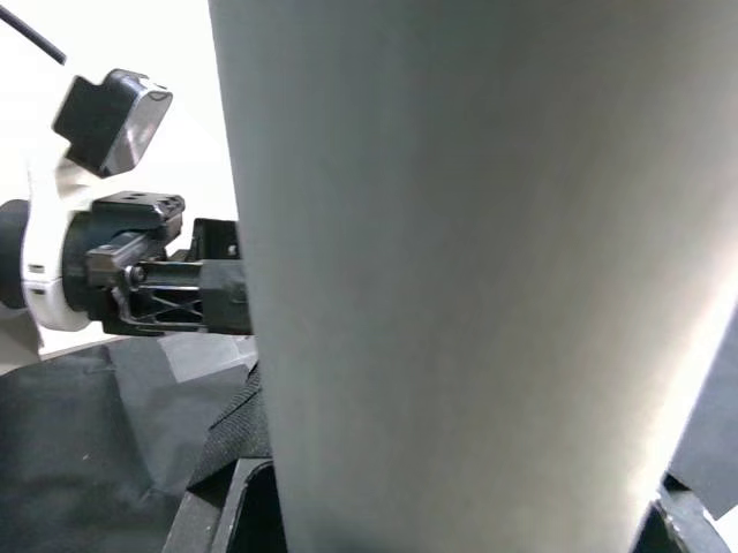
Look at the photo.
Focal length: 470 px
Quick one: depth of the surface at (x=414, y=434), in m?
0.05
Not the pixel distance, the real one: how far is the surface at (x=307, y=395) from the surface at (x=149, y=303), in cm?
14
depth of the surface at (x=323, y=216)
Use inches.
2
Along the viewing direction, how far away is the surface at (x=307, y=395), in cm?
6
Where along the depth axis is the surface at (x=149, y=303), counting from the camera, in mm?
173
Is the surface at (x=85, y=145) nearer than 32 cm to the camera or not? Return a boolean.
true
